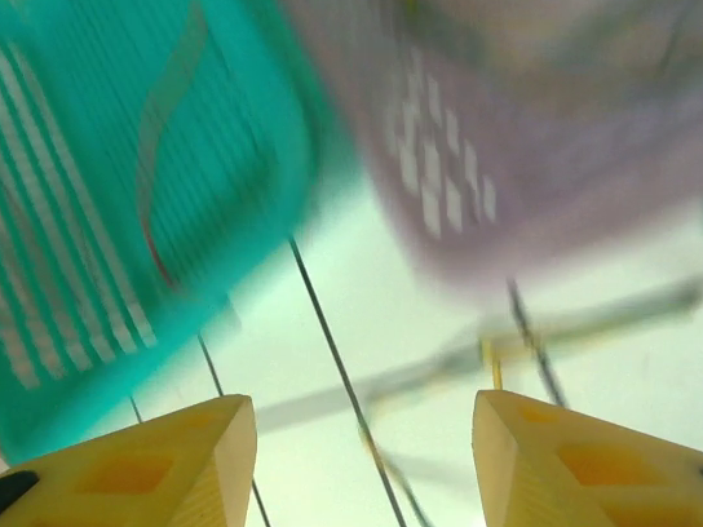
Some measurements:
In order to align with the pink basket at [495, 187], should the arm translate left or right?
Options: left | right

right

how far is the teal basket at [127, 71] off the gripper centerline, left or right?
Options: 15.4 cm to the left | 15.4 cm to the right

15.4 cm to the left

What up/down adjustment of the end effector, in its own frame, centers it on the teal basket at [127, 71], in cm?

1.6 cm up

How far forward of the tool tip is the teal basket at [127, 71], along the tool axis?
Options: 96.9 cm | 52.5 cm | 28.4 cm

28.4 cm

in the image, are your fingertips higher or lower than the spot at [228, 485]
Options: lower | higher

higher

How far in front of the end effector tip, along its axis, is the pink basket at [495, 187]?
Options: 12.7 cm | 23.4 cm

12.7 cm

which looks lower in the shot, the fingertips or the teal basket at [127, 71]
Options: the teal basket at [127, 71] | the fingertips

the fingertips

